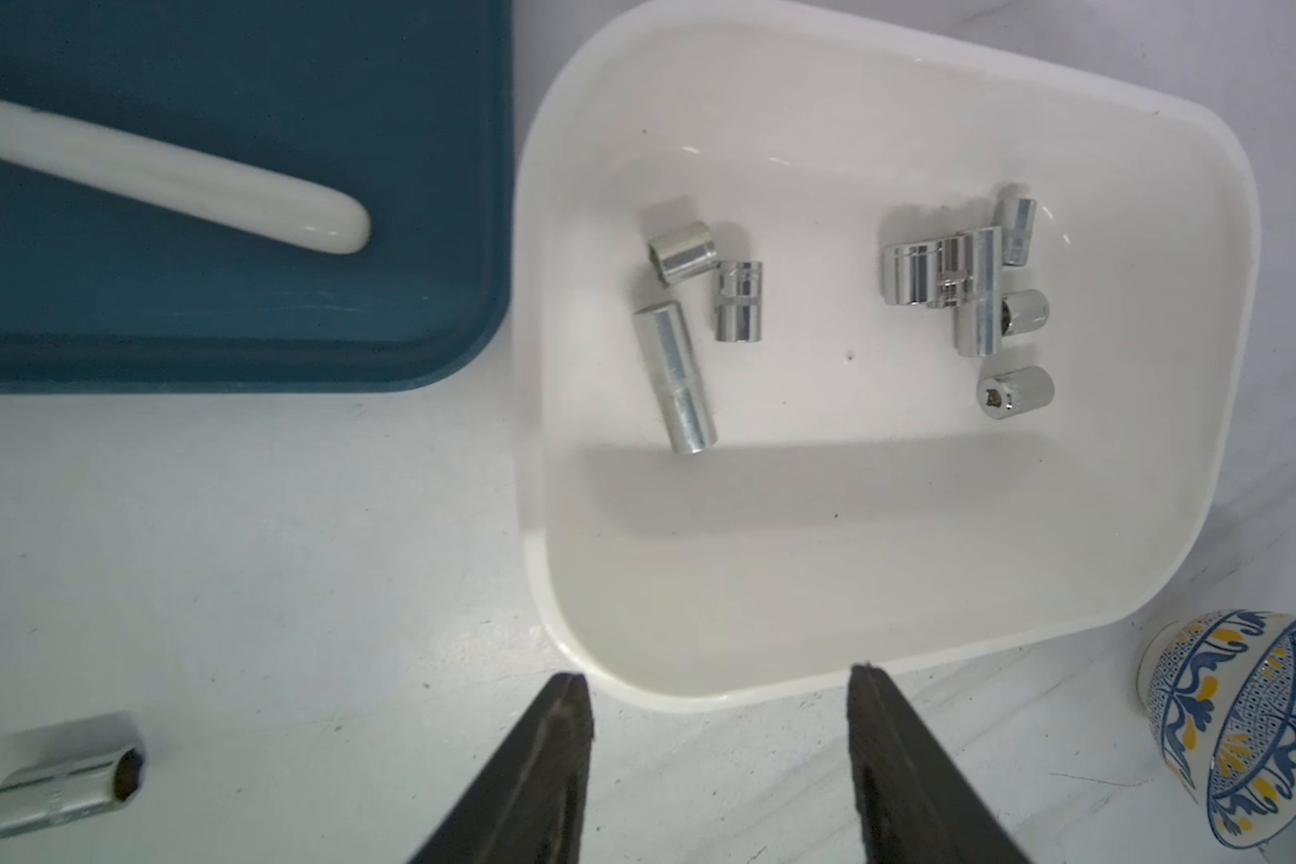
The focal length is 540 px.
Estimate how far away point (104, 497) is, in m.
0.15
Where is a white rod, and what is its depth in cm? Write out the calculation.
Location: (144, 171)
Edges: (130, 197), (147, 138)
Span in the image = √((147 − 130)² + (197 − 138)²) = 61 px
True span ≈ 1.4 cm
Distance from the camera = focal length × true span ÷ span in the image = 540 × 1.4 ÷ 61 = 12.4 cm
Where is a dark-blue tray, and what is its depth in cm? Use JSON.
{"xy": [243, 277], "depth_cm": 14.5}
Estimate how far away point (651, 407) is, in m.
0.19
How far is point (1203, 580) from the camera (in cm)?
32.0
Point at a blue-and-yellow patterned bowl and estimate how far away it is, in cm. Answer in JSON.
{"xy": [1256, 710], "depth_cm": 29.9}
